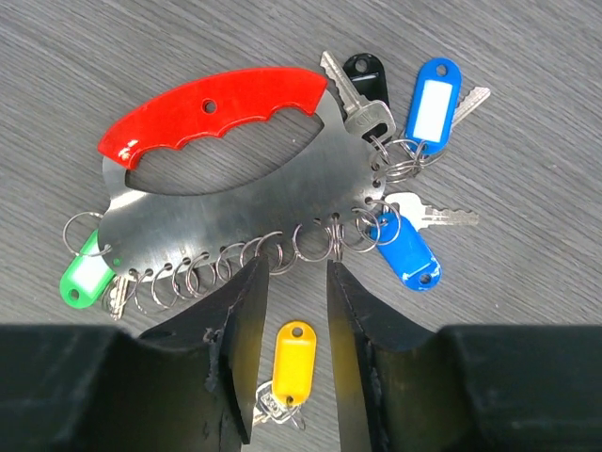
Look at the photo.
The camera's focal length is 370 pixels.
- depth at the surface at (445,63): 0.185 m
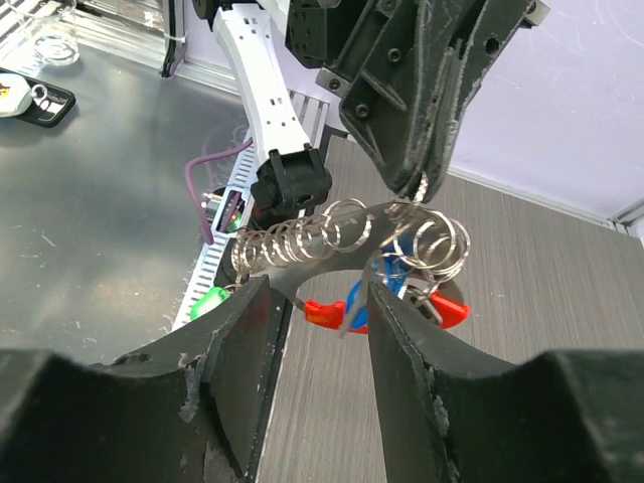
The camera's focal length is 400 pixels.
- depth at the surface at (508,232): 0.726 m
